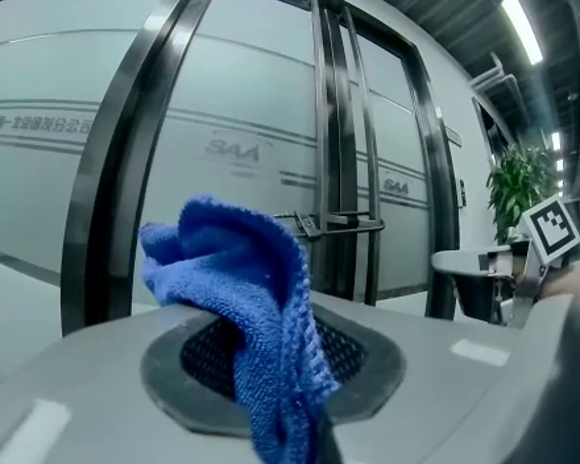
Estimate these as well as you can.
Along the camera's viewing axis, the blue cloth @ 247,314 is 9 cm out.
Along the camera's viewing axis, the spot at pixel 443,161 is 104 cm out.
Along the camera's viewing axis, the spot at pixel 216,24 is 58 cm out.
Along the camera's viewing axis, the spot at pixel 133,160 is 49 cm out.
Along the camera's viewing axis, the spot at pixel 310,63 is 76 cm out.
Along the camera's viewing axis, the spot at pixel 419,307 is 103 cm out.
